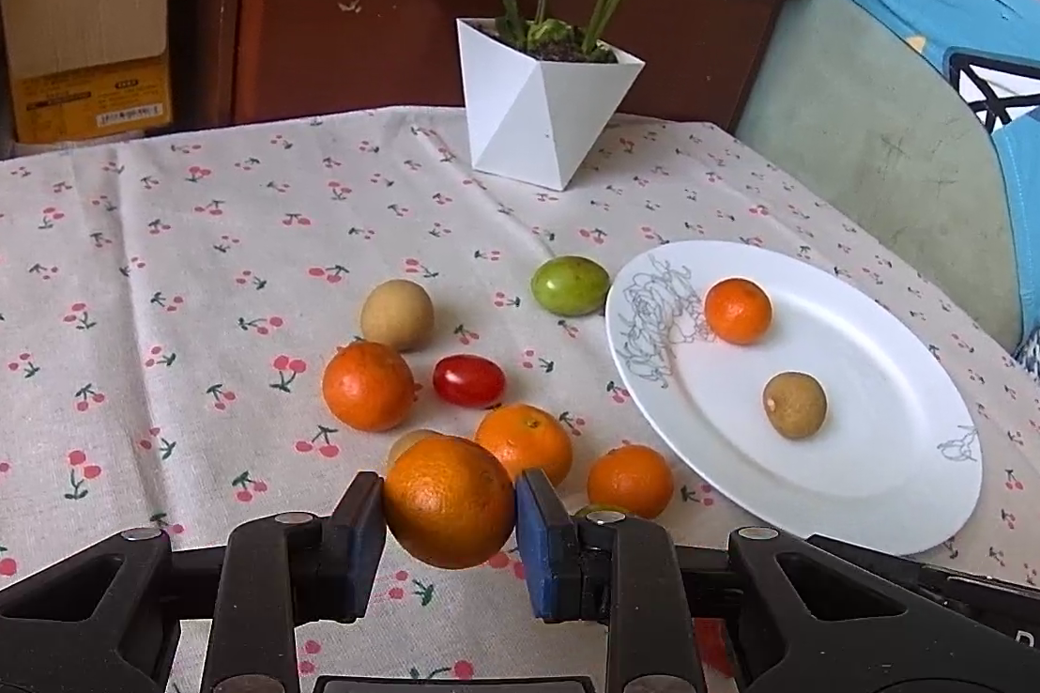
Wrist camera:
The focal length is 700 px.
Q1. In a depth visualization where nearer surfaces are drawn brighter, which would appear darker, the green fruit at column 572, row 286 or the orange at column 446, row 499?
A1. the green fruit

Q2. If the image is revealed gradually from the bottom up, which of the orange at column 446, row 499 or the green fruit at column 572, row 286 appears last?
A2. the green fruit

